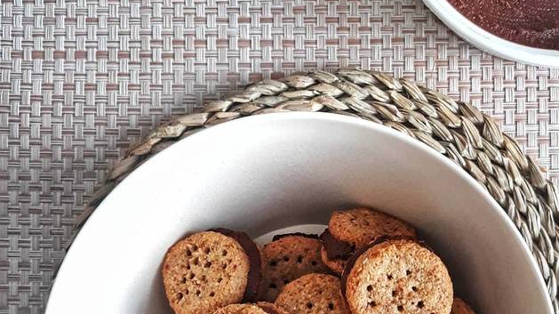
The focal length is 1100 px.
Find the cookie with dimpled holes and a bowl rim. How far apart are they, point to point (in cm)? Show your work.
Cookie with dimpled holes: at (398, 293), depth ≈ 47.0 cm
Bowl rim: at (268, 118), depth ≈ 44.5 cm
Offset in the image plane ≈ 9.0 cm
Depth offset = 47.0 - 44.5 = 2.5 cm
Distance = sqrt(offset in the image plane^2 + depth offset^2) = sqrt(9.0^2 + 2.5^2) = 9.3 cm
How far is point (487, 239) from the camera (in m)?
0.46
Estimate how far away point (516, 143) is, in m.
0.50
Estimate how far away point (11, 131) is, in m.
0.51
